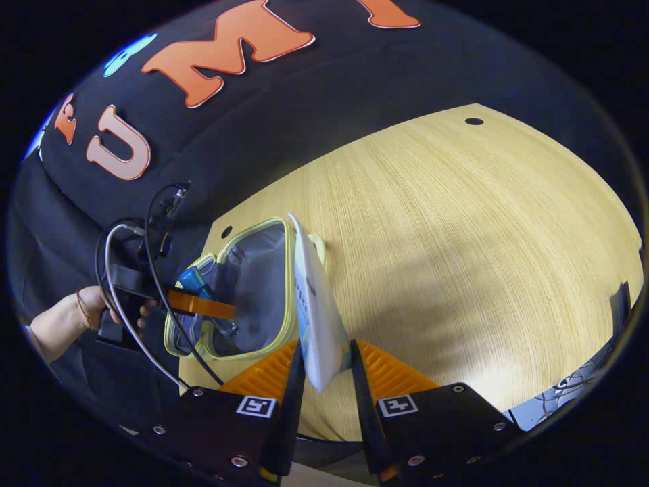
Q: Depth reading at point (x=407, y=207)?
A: Measured from the camera, point (x=407, y=207) is 37.7 cm away.
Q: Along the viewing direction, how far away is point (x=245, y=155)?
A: Point (x=245, y=155) lies at roughly 55.5 cm from the camera.
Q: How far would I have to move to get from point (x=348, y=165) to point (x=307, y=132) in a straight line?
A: A straight line from point (x=348, y=165) to point (x=307, y=132) would be 15.7 cm long.
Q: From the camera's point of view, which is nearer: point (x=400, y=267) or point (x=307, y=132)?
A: Weighing point (x=400, y=267) against point (x=307, y=132) for camera distance, the nearer is point (x=400, y=267).
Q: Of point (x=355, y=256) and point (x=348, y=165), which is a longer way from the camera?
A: Checking point (x=355, y=256) against point (x=348, y=165), the farther from the camera turns out to be point (x=348, y=165).
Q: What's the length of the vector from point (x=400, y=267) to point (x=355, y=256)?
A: The straight-line distance between point (x=400, y=267) and point (x=355, y=256) is 8.4 cm.
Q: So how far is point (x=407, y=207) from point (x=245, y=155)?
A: The segment joining point (x=407, y=207) and point (x=245, y=155) has a length of 47.3 cm.
